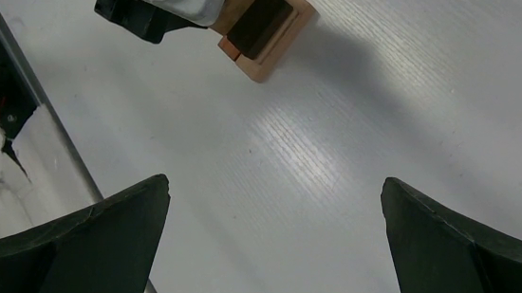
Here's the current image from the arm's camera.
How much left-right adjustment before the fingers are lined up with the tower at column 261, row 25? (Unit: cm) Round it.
left by 2
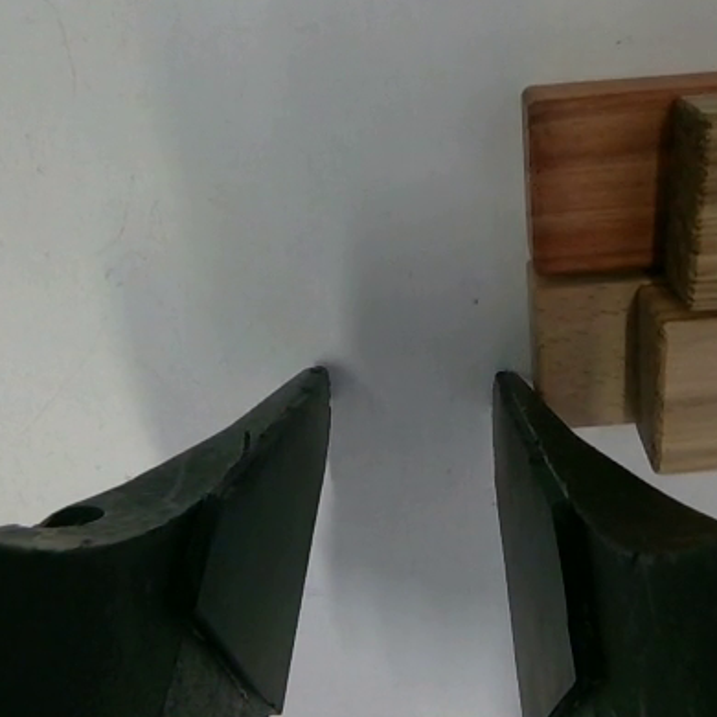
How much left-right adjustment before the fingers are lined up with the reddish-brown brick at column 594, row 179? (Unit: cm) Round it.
right by 3
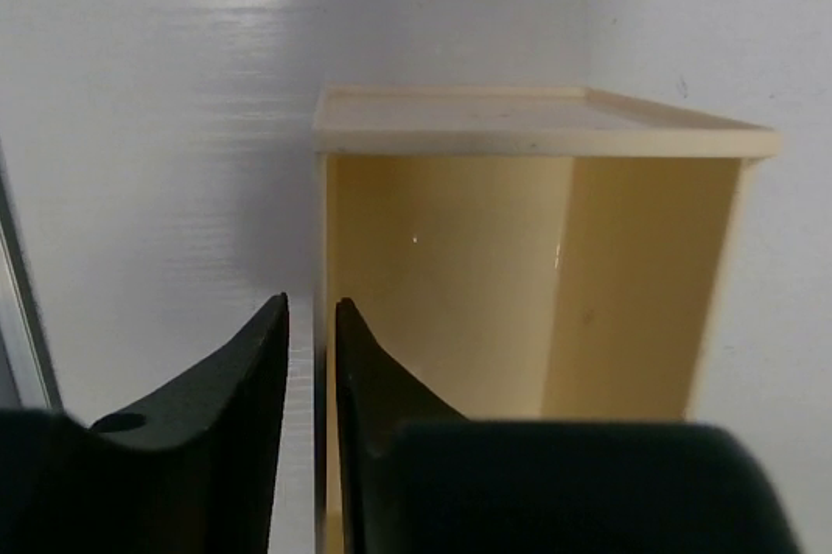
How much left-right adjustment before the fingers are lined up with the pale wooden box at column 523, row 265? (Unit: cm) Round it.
right by 6
